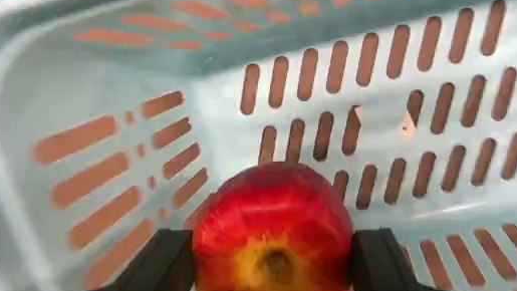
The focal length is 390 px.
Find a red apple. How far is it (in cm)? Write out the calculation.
Location: (272, 234)
Edge pixels: (194, 251), (348, 251)
Apparent span = 348 - 194 = 154 px
Actual span ~ 5.3 cm
Depth = focal length * actual span / apparent span = 390 * 5.3 / 154 = 13.4 cm
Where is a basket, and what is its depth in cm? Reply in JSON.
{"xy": [404, 33], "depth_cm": 26.7}
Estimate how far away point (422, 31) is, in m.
0.266
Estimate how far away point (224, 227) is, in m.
0.128
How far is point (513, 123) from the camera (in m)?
0.274
